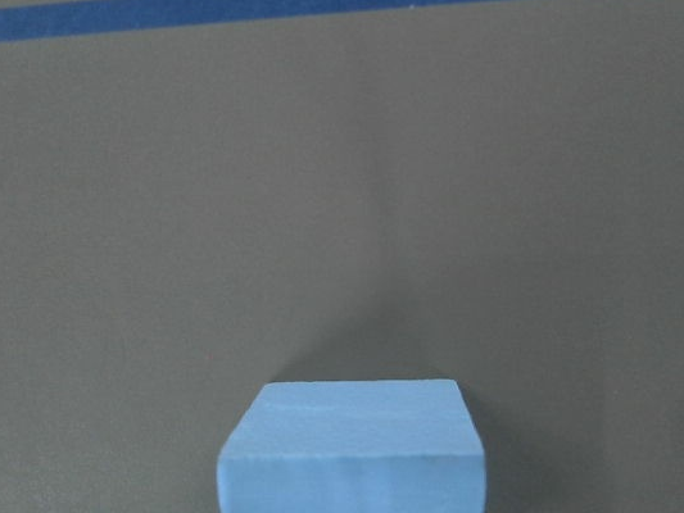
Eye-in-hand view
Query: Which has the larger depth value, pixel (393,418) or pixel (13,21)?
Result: pixel (13,21)
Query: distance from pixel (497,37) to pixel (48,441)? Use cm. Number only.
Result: 19.2
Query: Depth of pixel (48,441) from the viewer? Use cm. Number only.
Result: 19.7
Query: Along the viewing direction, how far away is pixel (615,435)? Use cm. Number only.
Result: 18.3
